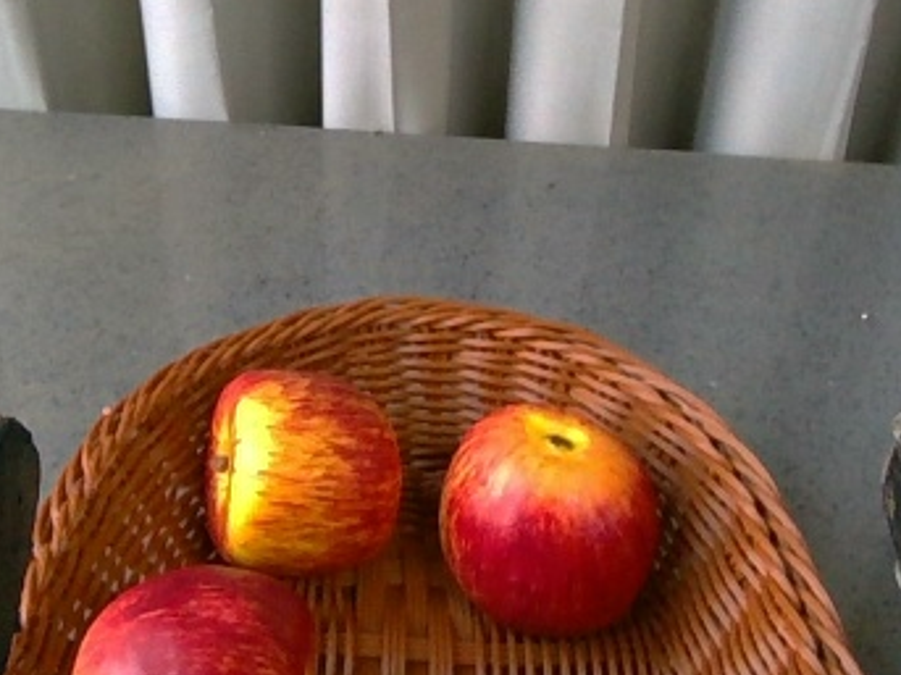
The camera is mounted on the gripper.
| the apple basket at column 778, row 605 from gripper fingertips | 240 mm |
